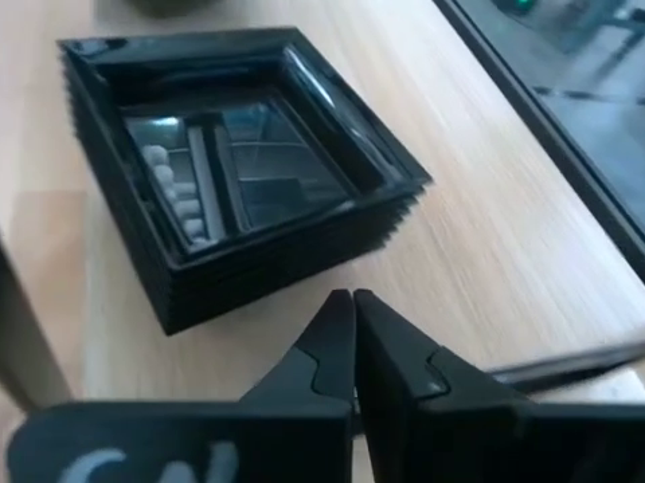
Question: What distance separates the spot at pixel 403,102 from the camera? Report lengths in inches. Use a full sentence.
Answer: The distance from the camera to the spot at pixel 403,102 is 12.9 inches.

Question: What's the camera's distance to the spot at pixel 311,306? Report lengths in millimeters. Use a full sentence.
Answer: The depth of the spot at pixel 311,306 is 193 millimeters.

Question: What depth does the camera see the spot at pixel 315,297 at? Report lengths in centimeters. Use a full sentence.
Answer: The estimated depth of the spot at pixel 315,297 from the camera is 19.7 centimeters.

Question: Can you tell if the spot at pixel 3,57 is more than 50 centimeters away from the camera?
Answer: Nope.

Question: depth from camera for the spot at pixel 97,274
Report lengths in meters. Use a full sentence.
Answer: The distance from the camera to the spot at pixel 97,274 is 0.178 meters.

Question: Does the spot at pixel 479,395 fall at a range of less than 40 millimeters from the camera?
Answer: Nope.

